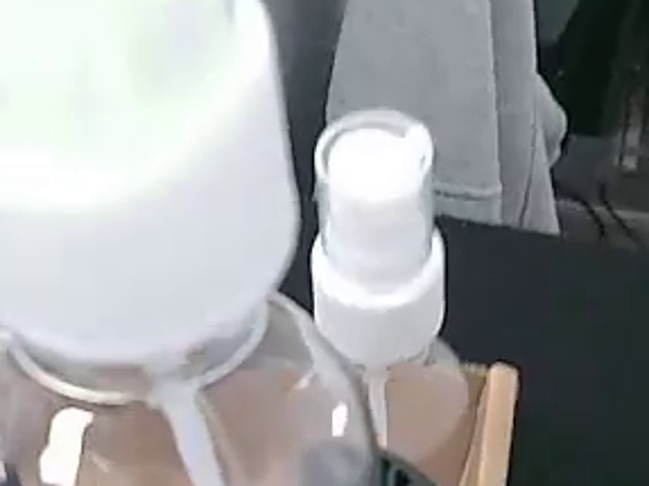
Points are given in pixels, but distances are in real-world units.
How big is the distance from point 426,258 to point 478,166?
1.177ft

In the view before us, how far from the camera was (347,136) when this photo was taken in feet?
0.553

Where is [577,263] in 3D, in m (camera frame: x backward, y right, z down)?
(-0.361, 0.086, 0.007)

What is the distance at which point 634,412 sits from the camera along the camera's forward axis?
310 millimetres

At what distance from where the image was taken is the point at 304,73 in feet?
1.866

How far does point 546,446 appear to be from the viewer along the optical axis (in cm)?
30.0

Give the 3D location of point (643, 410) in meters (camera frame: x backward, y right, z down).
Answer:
(-0.311, 0.093, 0.050)

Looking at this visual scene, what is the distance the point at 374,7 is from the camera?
530 millimetres

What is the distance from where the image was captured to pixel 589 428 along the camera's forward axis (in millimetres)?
305

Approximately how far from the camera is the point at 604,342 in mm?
332

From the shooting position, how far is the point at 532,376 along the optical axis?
321mm

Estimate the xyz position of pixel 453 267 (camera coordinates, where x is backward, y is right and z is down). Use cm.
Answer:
(-36.7, 4.5, 0.9)

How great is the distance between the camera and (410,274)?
0.180 metres
